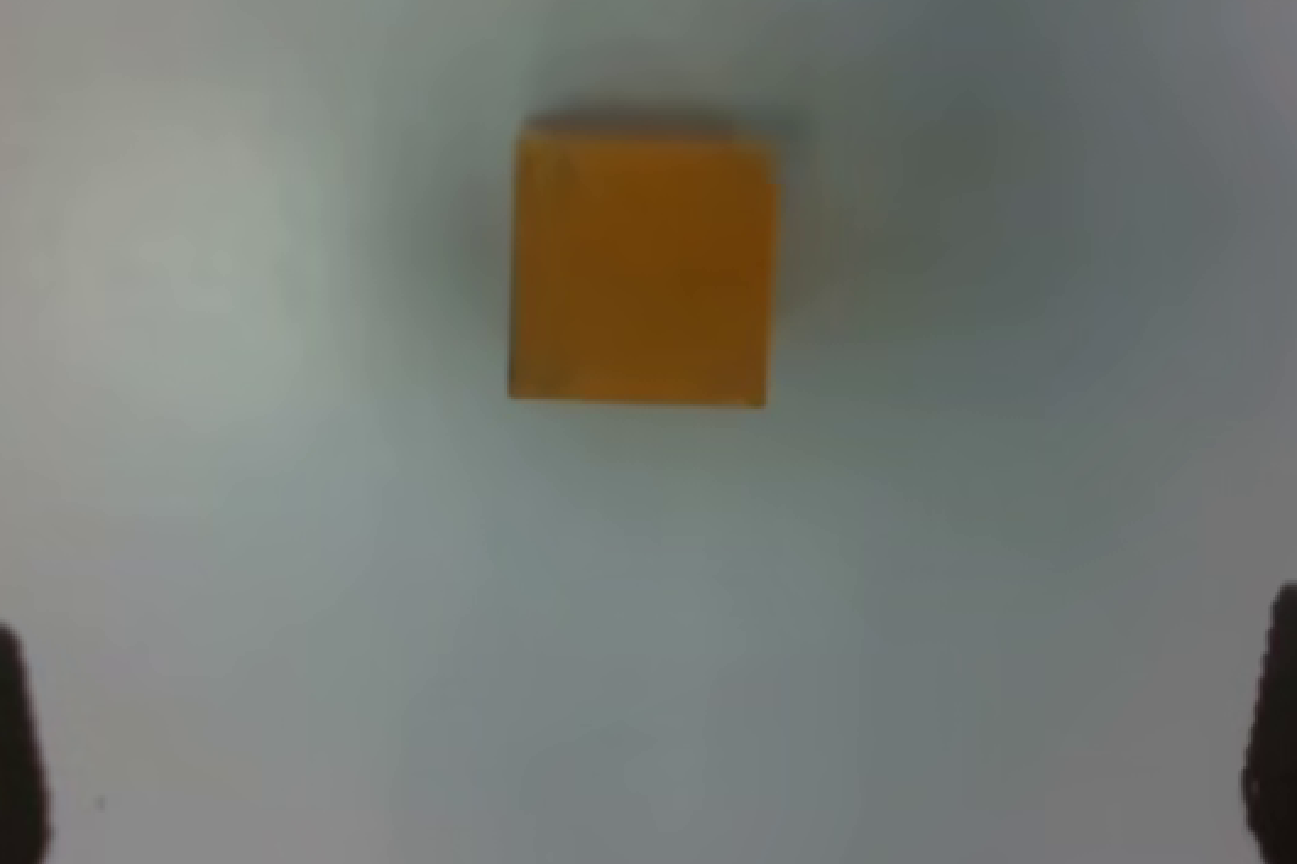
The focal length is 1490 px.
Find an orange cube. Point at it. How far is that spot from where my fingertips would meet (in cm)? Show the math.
Where the fingertips would meet: at (611, 674), depth ≈ 12.0 cm
Orange cube: at (644, 268), depth ≈ 22.1 cm
Forward = object depth - fingertip depth = 22.1 - 12.0 = 10.1 cm
Right of the fingertips ≈ 0.7 cm
Down from the fingertips ≈ -3.5 cm
Distance = √(forward² + right² + down²) = √(10.1² + 0.7² + (-3.5)²) = 10.7 cm
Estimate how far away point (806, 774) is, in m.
0.271
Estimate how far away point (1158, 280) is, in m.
0.260
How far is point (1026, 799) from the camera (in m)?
0.274
